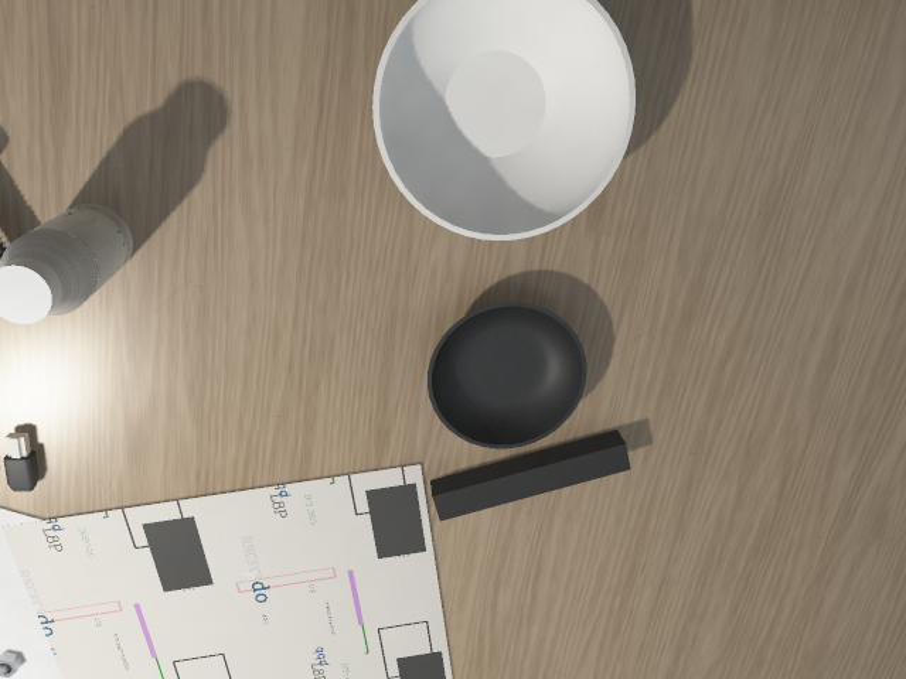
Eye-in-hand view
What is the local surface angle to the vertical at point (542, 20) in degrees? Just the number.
53
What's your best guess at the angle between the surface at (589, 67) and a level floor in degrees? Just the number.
40
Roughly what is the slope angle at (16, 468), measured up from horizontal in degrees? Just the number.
0
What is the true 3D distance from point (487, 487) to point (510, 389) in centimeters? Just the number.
7.2
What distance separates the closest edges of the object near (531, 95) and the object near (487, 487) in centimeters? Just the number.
17.3
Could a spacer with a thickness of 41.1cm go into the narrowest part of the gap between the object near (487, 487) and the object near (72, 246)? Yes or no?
no
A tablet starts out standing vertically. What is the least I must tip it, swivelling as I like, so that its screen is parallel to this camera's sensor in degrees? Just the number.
67
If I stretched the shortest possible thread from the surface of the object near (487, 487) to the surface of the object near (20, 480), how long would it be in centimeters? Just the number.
26.9
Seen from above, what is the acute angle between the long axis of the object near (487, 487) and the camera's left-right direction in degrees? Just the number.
14
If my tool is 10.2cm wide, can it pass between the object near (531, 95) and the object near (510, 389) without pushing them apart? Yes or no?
no
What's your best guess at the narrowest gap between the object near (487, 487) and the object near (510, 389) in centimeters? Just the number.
2.2
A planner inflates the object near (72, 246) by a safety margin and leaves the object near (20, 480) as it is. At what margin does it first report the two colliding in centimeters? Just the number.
12.2
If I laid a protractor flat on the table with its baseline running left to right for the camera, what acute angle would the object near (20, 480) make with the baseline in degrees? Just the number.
86
